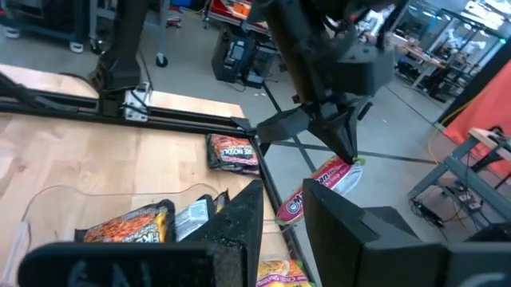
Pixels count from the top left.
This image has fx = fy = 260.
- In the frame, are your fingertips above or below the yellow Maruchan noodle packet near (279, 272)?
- above
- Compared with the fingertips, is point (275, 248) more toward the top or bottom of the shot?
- bottom
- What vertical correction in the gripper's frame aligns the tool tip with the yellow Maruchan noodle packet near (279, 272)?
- down by 29.9 cm
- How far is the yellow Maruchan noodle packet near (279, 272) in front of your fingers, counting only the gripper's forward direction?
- 23.5 cm
